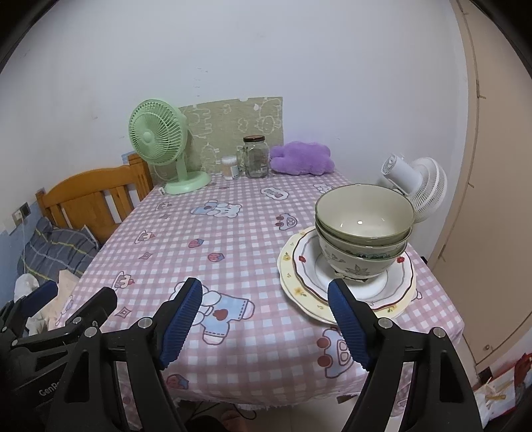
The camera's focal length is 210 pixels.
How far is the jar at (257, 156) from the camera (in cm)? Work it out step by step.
Physical span ≈ 8.9 cm
Opposite edges: (242, 156), (269, 156)
Span in pixels = 269 - 242 = 27 px
Distance = focal length · physical span / span in pixels = 210 · 8.9 / 27 = 69.2 cm
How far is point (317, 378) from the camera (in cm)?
17.7
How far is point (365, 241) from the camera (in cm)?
18.9
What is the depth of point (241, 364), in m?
0.199
